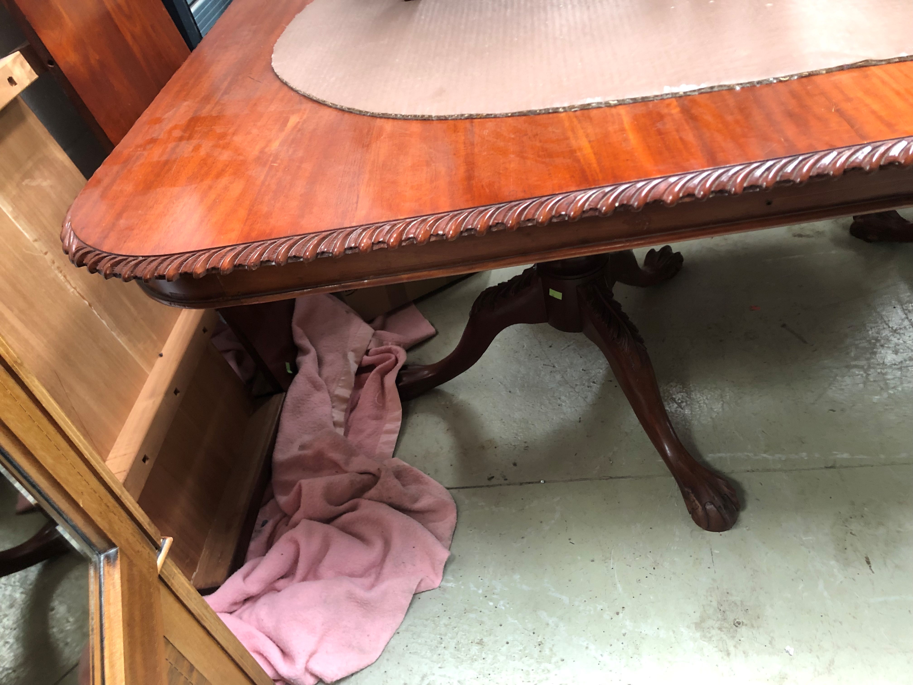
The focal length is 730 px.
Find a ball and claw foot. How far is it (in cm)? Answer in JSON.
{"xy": [707, 498], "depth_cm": 108.6}
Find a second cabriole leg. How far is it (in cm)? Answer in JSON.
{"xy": [653, 411], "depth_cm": 114.3}
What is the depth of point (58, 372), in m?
0.967
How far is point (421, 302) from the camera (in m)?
1.629
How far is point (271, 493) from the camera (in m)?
1.296
